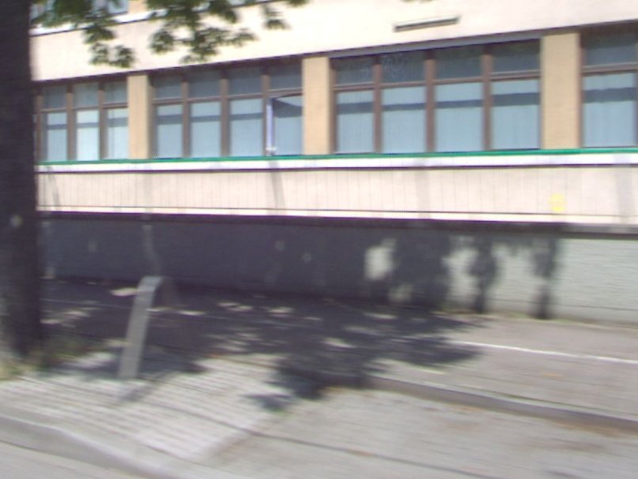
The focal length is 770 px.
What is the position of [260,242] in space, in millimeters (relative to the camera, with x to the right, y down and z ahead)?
(-745, 34, 9757)

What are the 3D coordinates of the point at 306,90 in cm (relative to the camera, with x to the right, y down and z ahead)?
(-34, -364, 1950)

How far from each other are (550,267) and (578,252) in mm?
303

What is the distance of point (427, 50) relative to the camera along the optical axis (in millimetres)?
18130

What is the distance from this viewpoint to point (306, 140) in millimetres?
19586

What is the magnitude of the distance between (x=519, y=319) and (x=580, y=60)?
33.3ft

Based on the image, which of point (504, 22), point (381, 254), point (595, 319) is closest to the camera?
point (595, 319)

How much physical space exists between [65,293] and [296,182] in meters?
10.3

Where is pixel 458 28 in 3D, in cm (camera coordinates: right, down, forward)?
(314, -463, 1759)

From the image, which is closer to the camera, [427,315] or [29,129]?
[29,129]

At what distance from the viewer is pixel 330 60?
19.3 m

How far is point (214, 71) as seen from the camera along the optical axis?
2132 cm

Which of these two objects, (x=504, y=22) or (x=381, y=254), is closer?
(x=381, y=254)

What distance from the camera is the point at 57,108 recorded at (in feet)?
77.9

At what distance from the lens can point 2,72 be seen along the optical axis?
5.93m

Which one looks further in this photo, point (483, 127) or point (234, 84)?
point (234, 84)

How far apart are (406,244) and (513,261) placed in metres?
1.18

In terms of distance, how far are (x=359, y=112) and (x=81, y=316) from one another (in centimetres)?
1237

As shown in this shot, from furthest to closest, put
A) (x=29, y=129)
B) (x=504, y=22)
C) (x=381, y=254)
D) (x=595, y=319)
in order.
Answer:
(x=504, y=22), (x=381, y=254), (x=595, y=319), (x=29, y=129)

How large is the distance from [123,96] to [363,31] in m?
8.26

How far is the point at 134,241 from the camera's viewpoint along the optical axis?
1070cm

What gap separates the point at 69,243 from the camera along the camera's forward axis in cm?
1127

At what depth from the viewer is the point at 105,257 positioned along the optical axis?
36.0 feet
